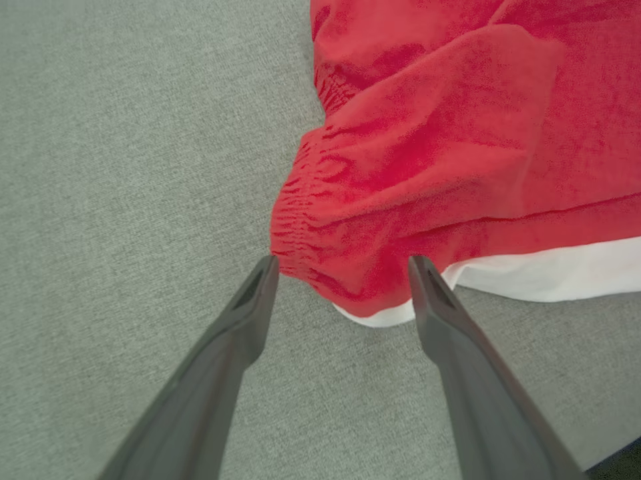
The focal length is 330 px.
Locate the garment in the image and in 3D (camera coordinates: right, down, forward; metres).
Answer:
(514, 133), at (0.067, -0.037, 0.108)

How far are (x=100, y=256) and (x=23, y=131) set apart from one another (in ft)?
0.272

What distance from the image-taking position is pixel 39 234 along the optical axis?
0.494 feet

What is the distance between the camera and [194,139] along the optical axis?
0.156m

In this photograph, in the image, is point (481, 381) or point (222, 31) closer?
point (481, 381)

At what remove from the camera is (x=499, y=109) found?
0.352 feet

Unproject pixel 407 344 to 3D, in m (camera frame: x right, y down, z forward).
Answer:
(0.037, 0.045, 0.139)

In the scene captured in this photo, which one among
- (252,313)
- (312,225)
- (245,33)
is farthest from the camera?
(245,33)

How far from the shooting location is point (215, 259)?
0.144 m

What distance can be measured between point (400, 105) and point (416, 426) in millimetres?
130

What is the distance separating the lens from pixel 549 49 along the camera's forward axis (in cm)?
11.0

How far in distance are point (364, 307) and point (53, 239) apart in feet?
0.461

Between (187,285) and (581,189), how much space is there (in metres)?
0.170

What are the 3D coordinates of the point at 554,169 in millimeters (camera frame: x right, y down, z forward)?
(96, -29, 128)

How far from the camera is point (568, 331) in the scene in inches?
5.62

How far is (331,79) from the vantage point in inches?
5.60

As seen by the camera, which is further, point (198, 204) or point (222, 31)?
point (222, 31)

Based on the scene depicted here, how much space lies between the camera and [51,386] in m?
0.139
